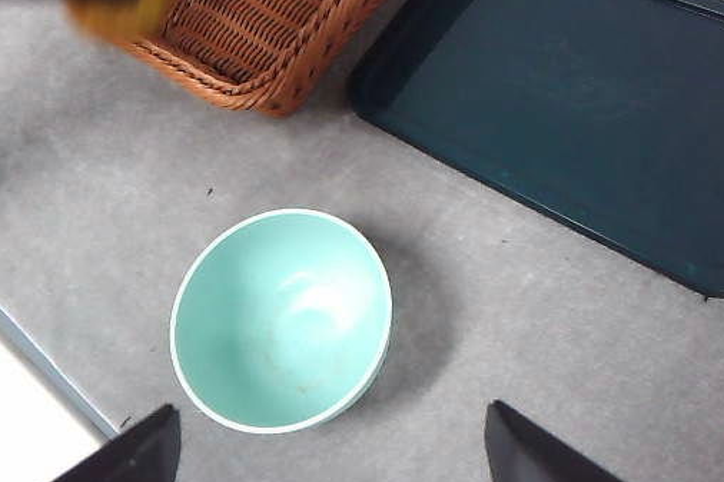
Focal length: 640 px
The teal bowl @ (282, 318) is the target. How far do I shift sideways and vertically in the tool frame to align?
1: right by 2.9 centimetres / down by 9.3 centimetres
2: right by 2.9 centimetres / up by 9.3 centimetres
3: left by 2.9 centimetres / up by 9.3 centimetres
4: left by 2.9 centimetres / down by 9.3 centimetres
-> 4
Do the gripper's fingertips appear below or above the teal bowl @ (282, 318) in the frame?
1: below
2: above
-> 1
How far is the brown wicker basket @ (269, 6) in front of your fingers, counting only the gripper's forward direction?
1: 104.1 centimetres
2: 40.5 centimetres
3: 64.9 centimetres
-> 2
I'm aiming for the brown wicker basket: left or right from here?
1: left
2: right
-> 1
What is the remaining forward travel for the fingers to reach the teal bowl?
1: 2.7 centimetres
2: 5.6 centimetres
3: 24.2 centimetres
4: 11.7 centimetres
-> 3
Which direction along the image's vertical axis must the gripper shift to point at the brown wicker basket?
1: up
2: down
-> 1
